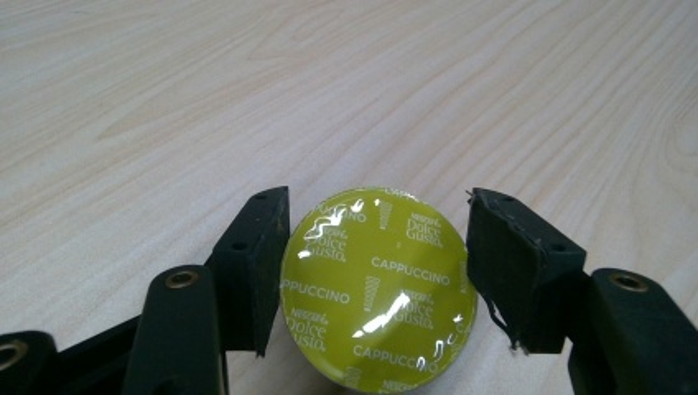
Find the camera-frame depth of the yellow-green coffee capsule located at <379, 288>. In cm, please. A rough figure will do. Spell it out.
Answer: Eight centimetres
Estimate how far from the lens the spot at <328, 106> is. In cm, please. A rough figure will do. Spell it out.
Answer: Sixteen centimetres
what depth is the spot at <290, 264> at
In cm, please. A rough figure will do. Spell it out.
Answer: Nine centimetres
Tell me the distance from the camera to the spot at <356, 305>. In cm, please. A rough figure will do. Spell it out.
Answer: Eight centimetres
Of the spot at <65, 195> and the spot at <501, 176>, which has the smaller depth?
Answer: The spot at <65, 195>
